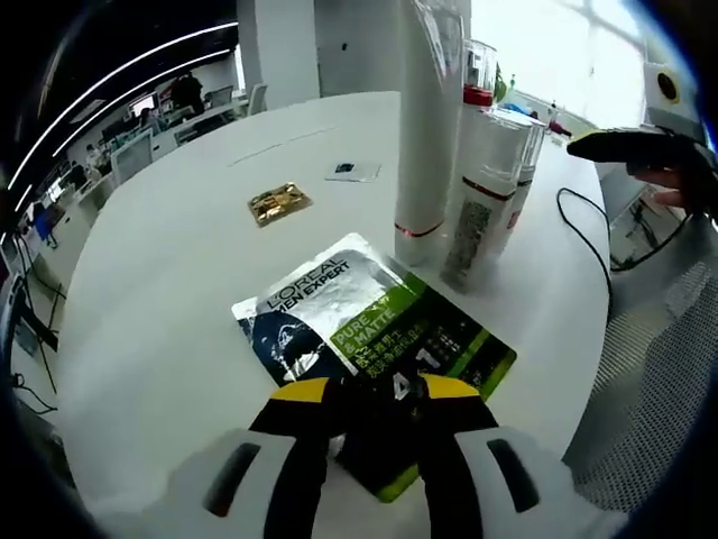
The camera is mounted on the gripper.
1. is the spot at pixel (411, 469) closer than 4.8cm to the camera
Return a boolean.
False
2. How far does the spot at pixel (208, 174) lie from the point of view of this shot?
Estimated at 35cm.
3. Depth ordering question: the spot at pixel (536, 234) in front of the spot at pixel (478, 140) relative to the camera? Return a boolean.
False
4. Is the separation between the spot at pixel (401, 277) and the camera under 30cm? Return a boolean.
True
